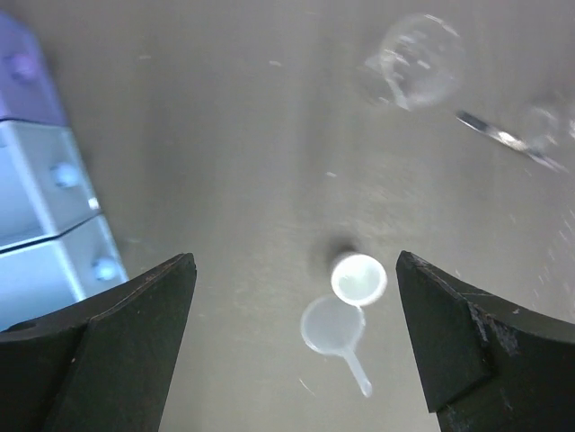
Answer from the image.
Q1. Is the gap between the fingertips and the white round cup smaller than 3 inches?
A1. nope

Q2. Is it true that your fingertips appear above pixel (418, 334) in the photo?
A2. yep

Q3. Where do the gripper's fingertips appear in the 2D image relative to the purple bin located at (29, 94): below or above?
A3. below

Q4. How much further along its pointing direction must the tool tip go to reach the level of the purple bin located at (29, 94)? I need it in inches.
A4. 5.2

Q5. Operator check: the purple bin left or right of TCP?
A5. left

